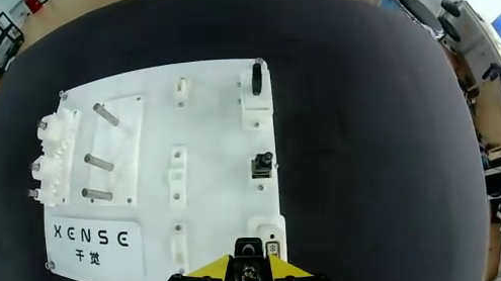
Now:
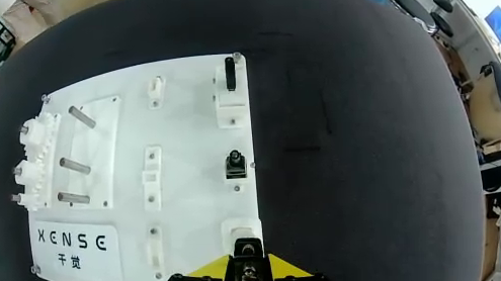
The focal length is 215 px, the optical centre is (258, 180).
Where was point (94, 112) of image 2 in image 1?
[117, 110]
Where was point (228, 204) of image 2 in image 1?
[252, 203]
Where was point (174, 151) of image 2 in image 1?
[200, 151]
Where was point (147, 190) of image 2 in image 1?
[172, 188]
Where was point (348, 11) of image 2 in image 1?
[361, 19]
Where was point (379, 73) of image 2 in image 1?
[390, 81]
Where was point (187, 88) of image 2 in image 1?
[212, 91]
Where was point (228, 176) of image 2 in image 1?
[253, 176]
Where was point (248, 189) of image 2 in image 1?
[271, 189]
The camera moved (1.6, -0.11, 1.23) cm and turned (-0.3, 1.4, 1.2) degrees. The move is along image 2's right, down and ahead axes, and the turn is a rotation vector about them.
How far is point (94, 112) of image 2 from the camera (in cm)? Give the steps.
In image 1: (117, 110)
Lens distortion: too large to triangulate
Depth by eye ~ 17.5 cm
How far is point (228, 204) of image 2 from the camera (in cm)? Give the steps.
In image 1: (252, 203)
Lens distortion: small
Corrected for the turn = (252, 203) rotated by (0.3, -1.4, -1.2) degrees = (247, 202)
Shift in x = 247 - 228 = 19 px
Pixels from centre = 247 - 258 = -11 px
Depth = (focal length * move right - pixels from centre * move ahead) / shift = (215 * 1.6 - (-11) * 1.23) / 19 = (344 - (-13.53)) / 19 = 357.53 / 19 = 18.8 cm
